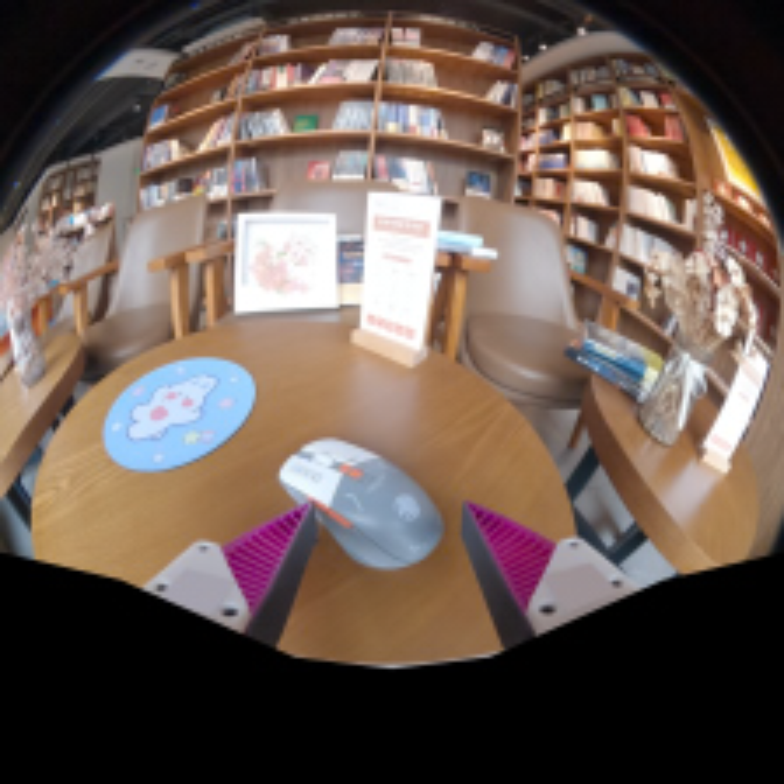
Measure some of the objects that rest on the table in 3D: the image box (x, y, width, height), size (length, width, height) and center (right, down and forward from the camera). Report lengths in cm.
- gray computer mouse: [280, 438, 164, 132]; [11.6, 5.8, 3.8]; [-2.3, 7.6, 20.1] cm

